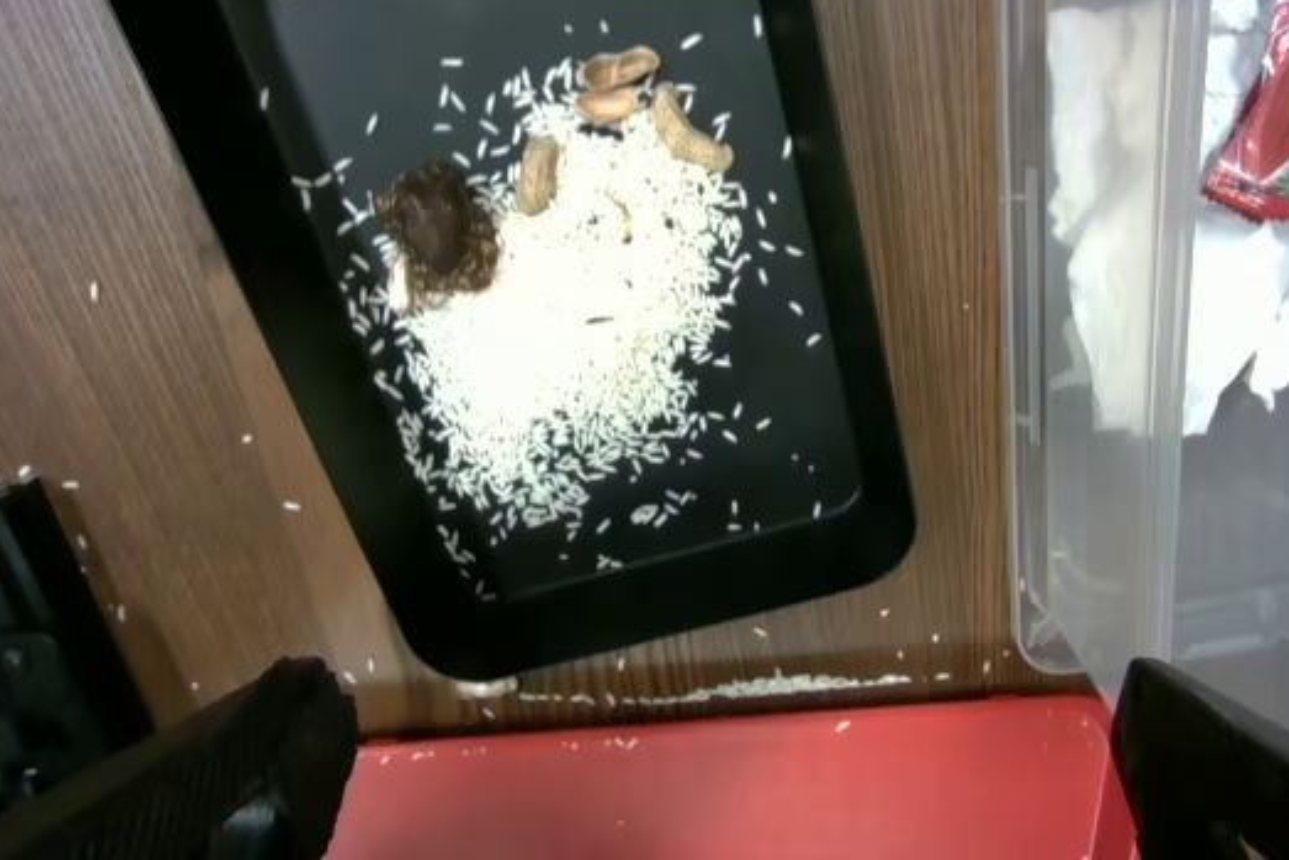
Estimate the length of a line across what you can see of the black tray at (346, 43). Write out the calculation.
Real size ≈ 19.7 cm
Edges: (265, 333), (851, 210)
Size in pixels = √((851 − 265)² + (333 − 210)²) = 599 px
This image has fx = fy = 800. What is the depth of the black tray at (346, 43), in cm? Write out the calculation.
Depth = focal length × real size ÷ size in pixels = 800 × 19.7 ÷ 599 = 26.3 cm
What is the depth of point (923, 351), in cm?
30.3
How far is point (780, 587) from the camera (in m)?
0.32
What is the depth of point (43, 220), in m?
0.27
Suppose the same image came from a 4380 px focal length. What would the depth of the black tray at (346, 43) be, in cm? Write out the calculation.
Depth = focal length × real size ÷ size in pixels = 4380 × 19.7 ÷ 599 = 144.1 cm
